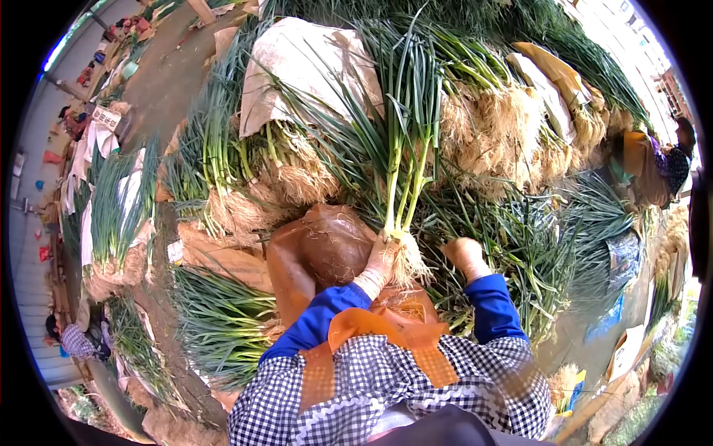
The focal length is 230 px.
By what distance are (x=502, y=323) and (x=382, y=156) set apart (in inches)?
18.79

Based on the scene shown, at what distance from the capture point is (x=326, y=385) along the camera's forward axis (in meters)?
0.223

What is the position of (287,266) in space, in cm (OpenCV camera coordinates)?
(-18.1, 10.2, 55.3)

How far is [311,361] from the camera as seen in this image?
0.895 ft

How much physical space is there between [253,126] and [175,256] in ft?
3.381

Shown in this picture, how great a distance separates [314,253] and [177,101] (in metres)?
2.823

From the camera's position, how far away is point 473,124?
1.598 feet

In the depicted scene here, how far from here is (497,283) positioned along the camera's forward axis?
435 mm

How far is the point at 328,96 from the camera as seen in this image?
51.5cm

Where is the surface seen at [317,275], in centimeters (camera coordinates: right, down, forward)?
(-10.6, 12.4, 56.3)

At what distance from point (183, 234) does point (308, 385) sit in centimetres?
99.2

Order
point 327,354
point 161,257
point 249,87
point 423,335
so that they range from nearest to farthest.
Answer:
1. point 327,354
2. point 423,335
3. point 249,87
4. point 161,257

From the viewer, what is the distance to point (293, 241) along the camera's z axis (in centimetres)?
54.8

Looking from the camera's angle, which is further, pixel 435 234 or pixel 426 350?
pixel 435 234

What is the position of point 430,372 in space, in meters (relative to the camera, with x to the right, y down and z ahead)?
(0.091, 0.187, 0.238)

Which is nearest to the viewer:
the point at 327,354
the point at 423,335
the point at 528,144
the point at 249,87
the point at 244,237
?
the point at 327,354

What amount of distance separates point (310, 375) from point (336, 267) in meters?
0.289

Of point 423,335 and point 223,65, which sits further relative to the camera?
point 223,65

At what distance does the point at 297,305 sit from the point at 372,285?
0.210m

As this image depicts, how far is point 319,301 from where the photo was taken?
0.454m

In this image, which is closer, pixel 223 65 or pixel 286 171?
pixel 286 171

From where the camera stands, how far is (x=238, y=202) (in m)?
0.546

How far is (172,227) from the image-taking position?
1.028 metres
